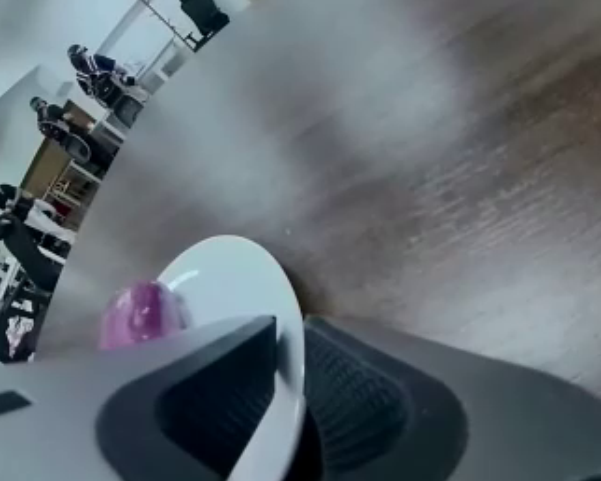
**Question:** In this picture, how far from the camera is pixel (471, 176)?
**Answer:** ~4.2 inches.

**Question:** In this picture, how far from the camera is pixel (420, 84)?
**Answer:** ~5.5 inches.

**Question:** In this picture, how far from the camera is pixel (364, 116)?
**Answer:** ~6.2 inches.

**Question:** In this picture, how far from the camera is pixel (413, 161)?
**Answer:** ~5.0 inches.

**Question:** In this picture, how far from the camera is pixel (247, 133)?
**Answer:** ~9.5 inches.

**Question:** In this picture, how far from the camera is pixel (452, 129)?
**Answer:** ~4.6 inches.

